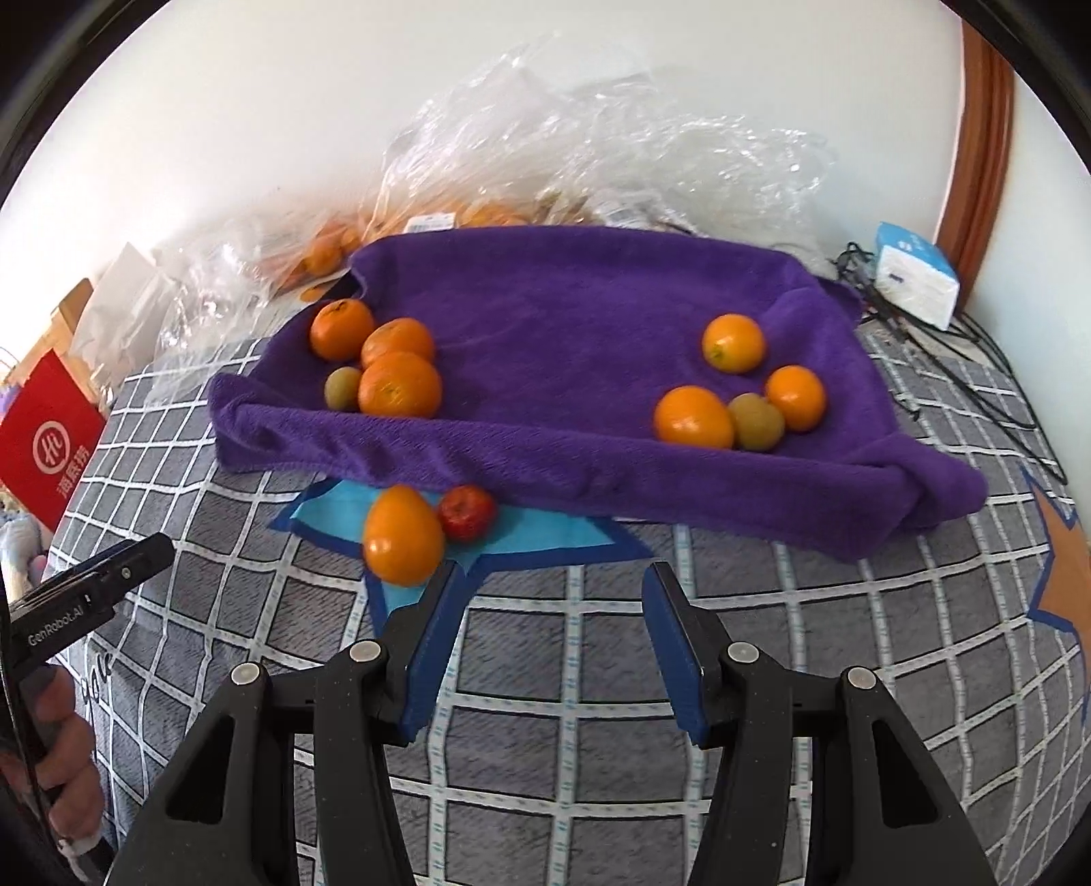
Prompt: If a vertical line swept across the image from right to left, which would it hit last: the small red fruit at pixel [468, 509] or the orange at pixel [691, 416]?
Response: The small red fruit

Prompt: To start with the leftmost of the two items in the image, which should the arm pick up, the small red fruit at pixel [468, 509] or the orange at pixel [691, 416]?
Response: The small red fruit

